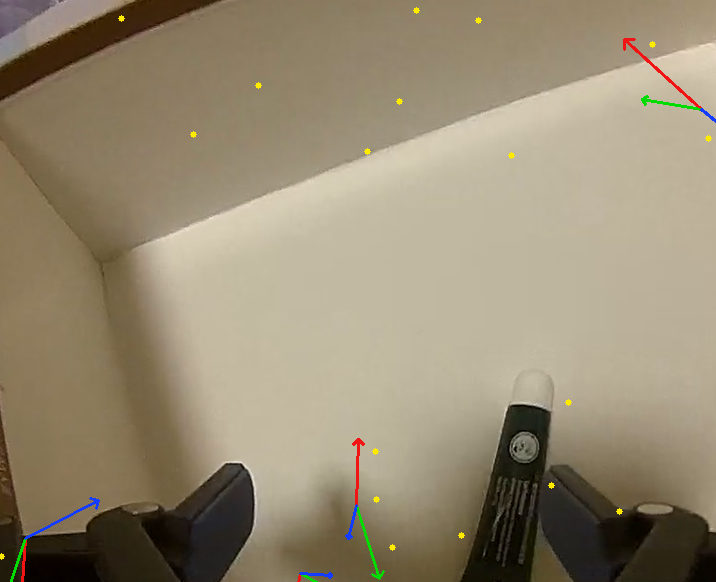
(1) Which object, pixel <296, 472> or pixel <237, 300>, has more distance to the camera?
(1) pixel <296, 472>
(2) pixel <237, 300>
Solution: (2) pixel <237, 300>
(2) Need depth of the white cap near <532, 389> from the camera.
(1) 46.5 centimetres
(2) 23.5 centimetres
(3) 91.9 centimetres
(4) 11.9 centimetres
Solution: (2) 23.5 centimetres
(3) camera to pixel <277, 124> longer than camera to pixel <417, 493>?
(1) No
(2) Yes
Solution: (2) Yes
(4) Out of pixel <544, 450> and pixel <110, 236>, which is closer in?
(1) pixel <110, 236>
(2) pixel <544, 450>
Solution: (2) pixel <544, 450>
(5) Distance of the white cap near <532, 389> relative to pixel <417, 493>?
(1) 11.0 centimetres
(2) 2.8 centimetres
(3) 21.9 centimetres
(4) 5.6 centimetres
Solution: (4) 5.6 centimetres
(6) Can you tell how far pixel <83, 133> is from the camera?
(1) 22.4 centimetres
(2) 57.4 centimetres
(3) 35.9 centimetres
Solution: (1) 22.4 centimetres
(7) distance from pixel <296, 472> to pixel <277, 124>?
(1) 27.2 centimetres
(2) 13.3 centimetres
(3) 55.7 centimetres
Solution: (2) 13.3 centimetres
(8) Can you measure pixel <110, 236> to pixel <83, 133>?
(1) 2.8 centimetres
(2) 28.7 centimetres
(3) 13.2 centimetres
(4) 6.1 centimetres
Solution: (4) 6.1 centimetres
